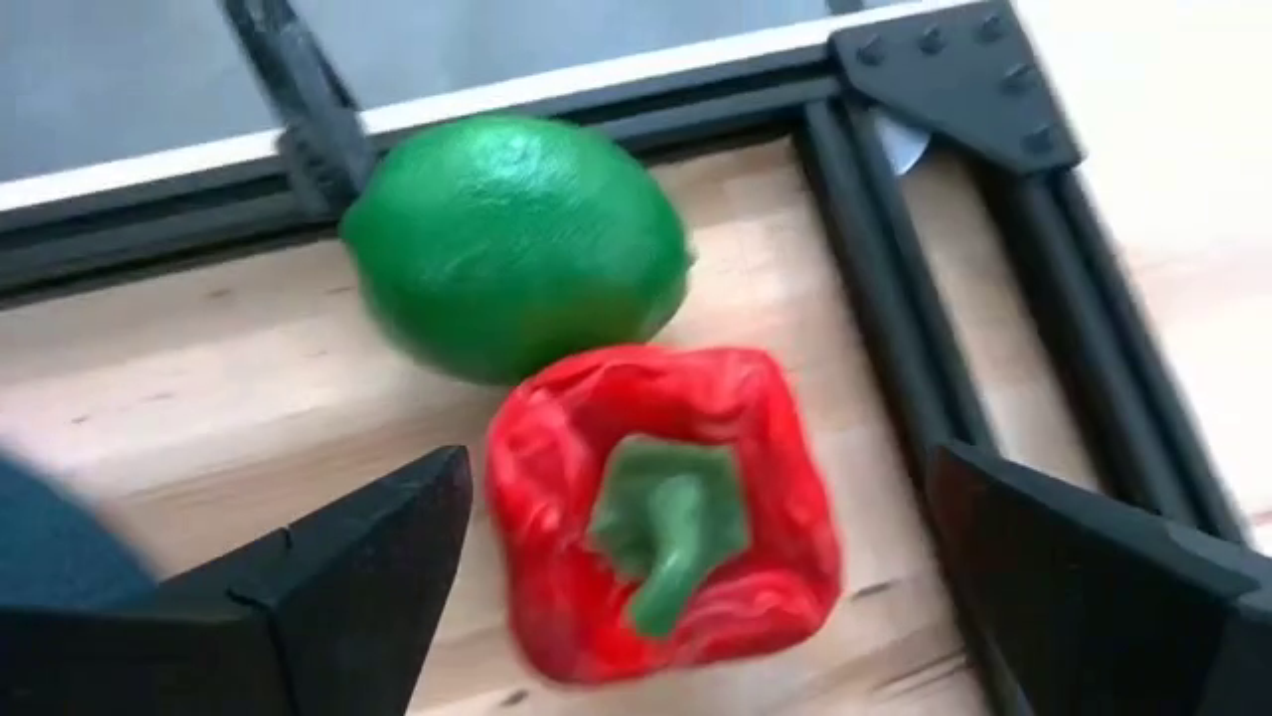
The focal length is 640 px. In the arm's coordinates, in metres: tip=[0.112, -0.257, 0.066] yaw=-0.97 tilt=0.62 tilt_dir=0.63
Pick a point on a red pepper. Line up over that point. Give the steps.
Red pepper: pixel (664, 508)
Going straight down, the gripper lands at: (704, 474)
Offset right in the picture ≈ -0.008 m
Offset up in the picture ≈ -0.006 m
Picture right, in the arm's axes = (cos(yaw), sin(yaw)) = (cos(-0.97), sin(-0.97)) = (0.565, -0.825)
Picture up, in the arm's axes = (-sin(yaw), cos(yaw)) = (0.825, 0.565)
Move = offset right × picture right + offset up × picture up = -0.008 × (0.565, -0.825) + (-0.006) × (0.825, 0.565) = (-0.009, 0.003) m
Goal = tip + move = (0.112, -0.257) + (-0.009, 0.003) = (0.103, -0.254) m
Distance to move = √((-0.009)² + 0.003²) = 0.009 m
Lined up before the move (within 0.02 m)? 0.009 < 0.02, so yes
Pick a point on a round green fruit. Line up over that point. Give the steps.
Round green fruit: pixel (511, 243)
Going straight down, the gripper lands at: (704, 474)
Offset right in the picture ≈ -0.042 m
Offset up in the picture ≈ 0.052 m
Picture right, in the arm's axes = (cos(yaw), sin(yaw)) = (cos(-0.97), sin(-0.97)) = (0.565, -0.825)
Picture up, in the arm's axes = (-sin(yaw), cos(yaw)) = (0.825, 0.565)
Move = offset right × picture right + offset up × picture up = -0.042 × (0.565, -0.825) + 0.052 × (0.825, 0.565) = (0.019, 0.064) m
Goal = tip + move = (0.112, -0.257) + (0.019, 0.064) = (0.131, -0.193) m
Distance to move = √(0.019² + 0.064²) = 0.067 m
Lined up before the move (within 0.02 m)? 0.067 ≥ 0.02, so no
